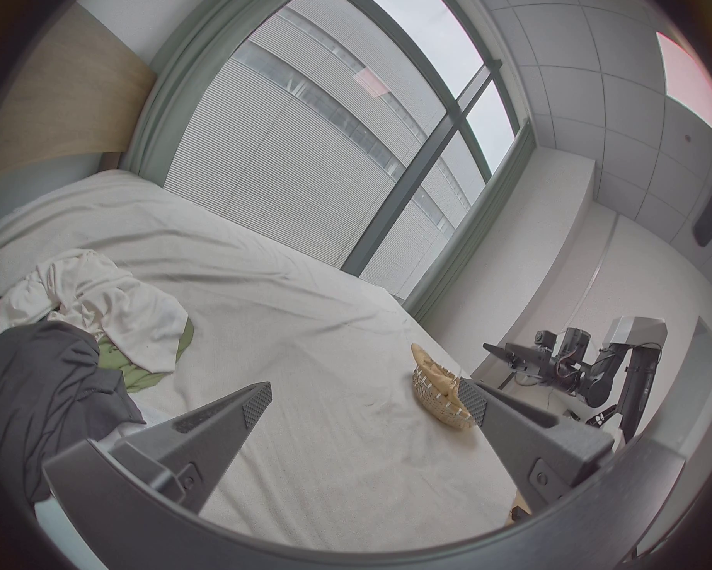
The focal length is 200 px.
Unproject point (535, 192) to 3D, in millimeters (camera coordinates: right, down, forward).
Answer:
(1928, -996, 1564)

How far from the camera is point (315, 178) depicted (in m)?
1.132

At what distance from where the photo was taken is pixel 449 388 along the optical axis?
443 millimetres

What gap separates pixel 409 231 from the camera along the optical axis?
1568 mm

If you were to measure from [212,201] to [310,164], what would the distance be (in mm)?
603

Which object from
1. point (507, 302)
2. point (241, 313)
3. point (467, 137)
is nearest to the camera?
point (241, 313)

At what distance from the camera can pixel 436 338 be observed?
1973mm

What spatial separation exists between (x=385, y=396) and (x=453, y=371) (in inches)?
25.05

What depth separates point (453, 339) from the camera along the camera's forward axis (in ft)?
6.107

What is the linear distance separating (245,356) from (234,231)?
0.701m

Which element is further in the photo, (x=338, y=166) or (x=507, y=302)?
(x=507, y=302)

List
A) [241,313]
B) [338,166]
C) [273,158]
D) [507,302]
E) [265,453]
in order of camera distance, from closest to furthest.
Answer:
[265,453], [241,313], [273,158], [338,166], [507,302]

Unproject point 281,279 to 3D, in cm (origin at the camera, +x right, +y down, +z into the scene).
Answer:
(-27.4, -2.2, 71.3)

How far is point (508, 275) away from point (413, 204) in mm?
1177

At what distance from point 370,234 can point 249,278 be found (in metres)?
1.063

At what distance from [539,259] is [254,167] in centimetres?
238.4

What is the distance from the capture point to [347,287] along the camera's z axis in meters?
1.131

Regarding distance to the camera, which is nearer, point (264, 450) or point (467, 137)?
point (264, 450)

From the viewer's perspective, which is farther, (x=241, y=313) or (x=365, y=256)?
(x=365, y=256)

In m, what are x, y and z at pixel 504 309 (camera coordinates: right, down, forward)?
(1.395, 0.230, 1.606)

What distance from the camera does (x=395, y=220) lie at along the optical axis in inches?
55.82

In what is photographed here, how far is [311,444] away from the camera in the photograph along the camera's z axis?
26.9cm

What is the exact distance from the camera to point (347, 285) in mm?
1147
